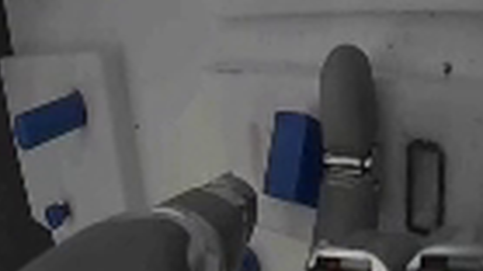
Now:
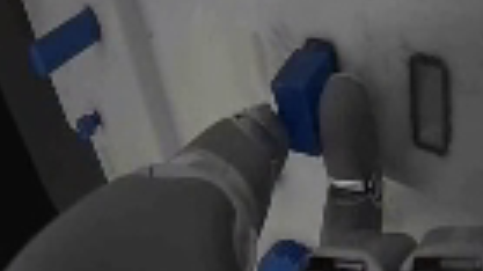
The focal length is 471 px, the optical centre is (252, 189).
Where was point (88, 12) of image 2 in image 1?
[76, 95]
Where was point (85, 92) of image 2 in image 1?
[58, 179]
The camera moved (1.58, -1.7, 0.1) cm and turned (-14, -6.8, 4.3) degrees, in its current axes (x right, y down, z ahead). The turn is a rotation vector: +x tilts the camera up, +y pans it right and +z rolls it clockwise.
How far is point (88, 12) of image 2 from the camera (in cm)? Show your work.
Same point in image 1: (76, 95)
Lens distortion: too large to triangulate
Depth by eye ≈ 22.9 cm
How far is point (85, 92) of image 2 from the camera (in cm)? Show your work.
Same point in image 1: (58, 179)
Lens distortion: too large to triangulate
Depth by eye ≈ 29.4 cm
